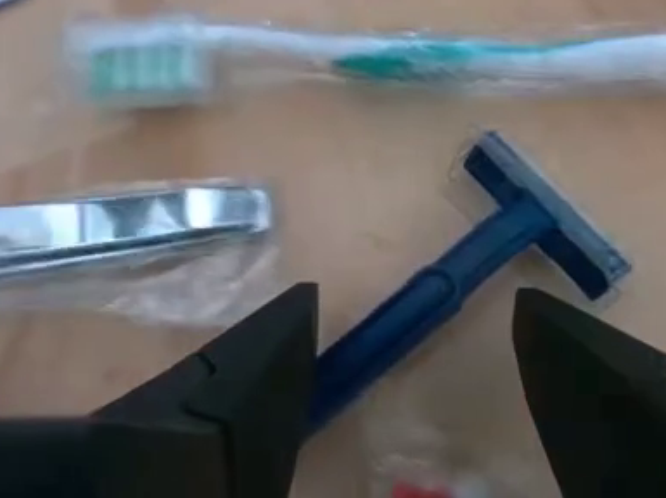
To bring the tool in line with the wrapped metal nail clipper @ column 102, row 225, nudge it left.
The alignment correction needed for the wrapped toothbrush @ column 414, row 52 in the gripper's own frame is 0.001 m to the left and 0.044 m up.
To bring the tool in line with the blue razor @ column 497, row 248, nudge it right.
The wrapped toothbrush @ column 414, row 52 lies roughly 0.059 m from the fingertips.
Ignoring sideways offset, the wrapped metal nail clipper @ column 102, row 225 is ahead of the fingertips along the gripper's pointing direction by 0.020 m.
